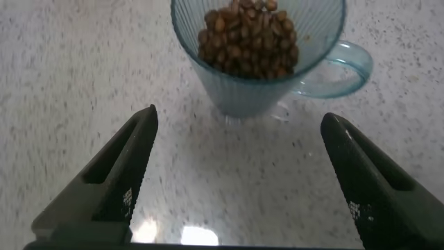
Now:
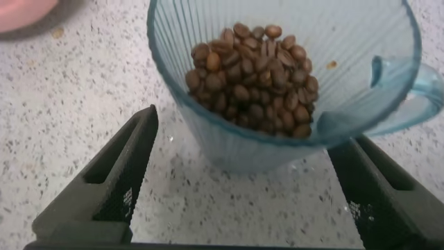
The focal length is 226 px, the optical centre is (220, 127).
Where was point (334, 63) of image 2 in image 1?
[308, 37]
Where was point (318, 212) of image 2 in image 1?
[288, 153]
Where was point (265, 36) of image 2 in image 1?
[264, 8]
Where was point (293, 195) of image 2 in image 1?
[272, 138]
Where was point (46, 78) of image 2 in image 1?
[97, 22]
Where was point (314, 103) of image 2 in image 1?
[293, 67]
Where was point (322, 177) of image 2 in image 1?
[298, 128]
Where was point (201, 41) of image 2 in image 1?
[213, 8]
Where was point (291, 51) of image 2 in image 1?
[282, 23]
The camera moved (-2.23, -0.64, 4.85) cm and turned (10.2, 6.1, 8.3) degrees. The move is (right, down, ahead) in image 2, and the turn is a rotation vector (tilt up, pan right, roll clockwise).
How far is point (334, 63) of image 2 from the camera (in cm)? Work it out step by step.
Same point in image 1: (308, 37)
Lens distortion: small
Corrected for the turn = (308, 37) rotated by (-10.2, -6.1, -8.3) degrees = (268, 74)
Disparity in x = 268 - 334 = -66 px
Pixels from centre = 268 - 220 = 48 px
Depth = (focal length * move right - pixels from centre * move ahead) / disparity = (226 * (-2.23) - 48 * 4.85) / (-66) = (-503.98 - 232.8) / (-66) = -736.78 / (-66) = 11.2 cm
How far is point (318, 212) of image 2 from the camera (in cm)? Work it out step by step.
Same point in image 1: (288, 153)
Lens distortion: small
Corrected for the turn = (288, 153) rotated by (-10.2, -6.1, -8.3) degrees = (270, 185)
Disparity in x = 270 - 318 = -48 px
Pixels from centre = 270 - 220 = 50 px
Depth = (focal length * move right - pixels from centre * move ahead) / disparity = (226 * (-2.23) - 50 * 4.85) / (-48) = (-503.98 - 242.5) / (-48) = -746.48 / (-48) = 15.6 cm
